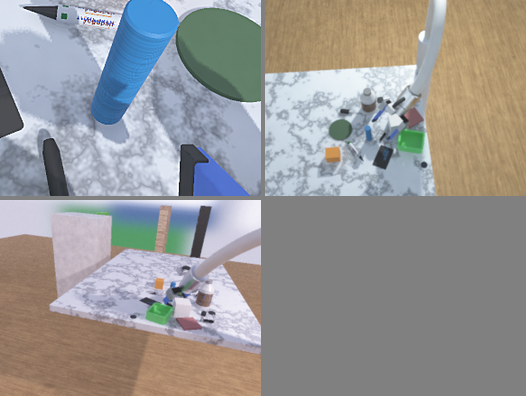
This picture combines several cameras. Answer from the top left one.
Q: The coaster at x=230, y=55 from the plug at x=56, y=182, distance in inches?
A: They're about 6.5 inches apart.
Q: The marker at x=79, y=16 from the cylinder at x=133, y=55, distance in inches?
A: They're about 4.0 inches apart.
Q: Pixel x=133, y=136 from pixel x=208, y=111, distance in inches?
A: They're about 2.4 inches apart.
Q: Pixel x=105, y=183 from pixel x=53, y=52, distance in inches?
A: They're about 3.8 inches apart.
